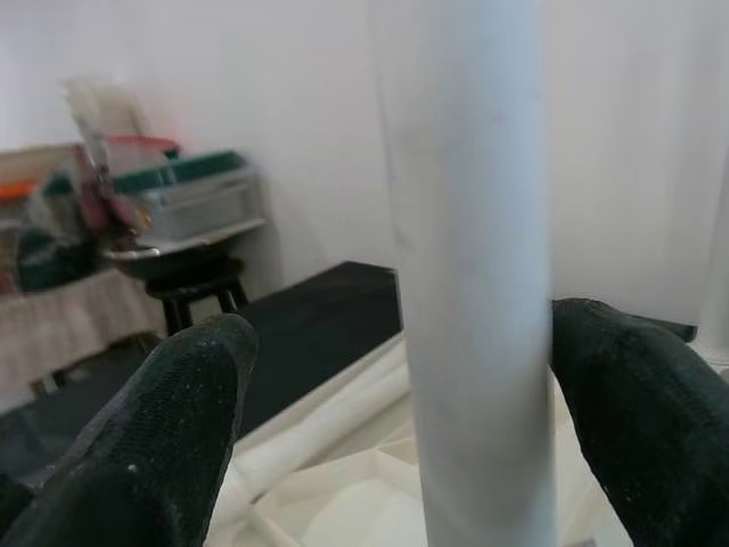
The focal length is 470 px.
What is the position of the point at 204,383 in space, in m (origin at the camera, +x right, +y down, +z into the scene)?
(-0.026, 0.016, 0.072)

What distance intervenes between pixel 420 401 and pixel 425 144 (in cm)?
4.9

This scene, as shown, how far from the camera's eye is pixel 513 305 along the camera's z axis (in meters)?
0.08

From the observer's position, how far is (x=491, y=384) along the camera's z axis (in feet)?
0.27

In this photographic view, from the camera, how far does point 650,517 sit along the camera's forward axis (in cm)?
6.6

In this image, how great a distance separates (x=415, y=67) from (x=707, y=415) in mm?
64

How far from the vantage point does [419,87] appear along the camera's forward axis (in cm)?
7.3

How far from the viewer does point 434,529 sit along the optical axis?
10.1 centimetres

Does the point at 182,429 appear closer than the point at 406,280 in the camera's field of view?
Yes

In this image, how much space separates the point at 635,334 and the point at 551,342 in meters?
0.02

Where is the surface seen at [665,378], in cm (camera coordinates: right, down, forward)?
(4.1, 1.4, 6.5)

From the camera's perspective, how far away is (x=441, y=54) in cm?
7.0

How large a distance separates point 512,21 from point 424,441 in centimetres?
7.7

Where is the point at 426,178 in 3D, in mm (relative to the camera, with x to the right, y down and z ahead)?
(9, -17, 77)

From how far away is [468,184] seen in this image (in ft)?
0.24

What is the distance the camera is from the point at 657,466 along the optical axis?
0.06 m

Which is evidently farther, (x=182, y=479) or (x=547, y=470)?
(x=547, y=470)

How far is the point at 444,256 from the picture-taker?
80mm

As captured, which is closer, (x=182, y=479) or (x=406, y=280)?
(x=182, y=479)

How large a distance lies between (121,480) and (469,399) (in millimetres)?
56

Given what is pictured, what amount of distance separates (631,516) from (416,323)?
4.5 cm
